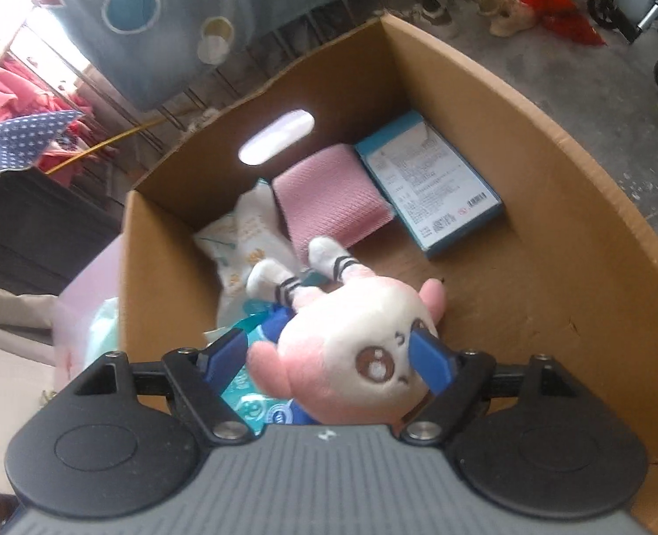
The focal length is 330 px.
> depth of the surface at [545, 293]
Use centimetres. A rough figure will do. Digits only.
20
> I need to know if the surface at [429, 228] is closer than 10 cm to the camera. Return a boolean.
false
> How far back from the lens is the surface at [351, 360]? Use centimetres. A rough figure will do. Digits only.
12
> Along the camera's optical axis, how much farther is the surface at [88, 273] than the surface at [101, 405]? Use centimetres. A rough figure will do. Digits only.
44
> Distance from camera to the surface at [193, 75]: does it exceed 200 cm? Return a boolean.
false
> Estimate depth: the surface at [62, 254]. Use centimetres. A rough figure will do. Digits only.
66
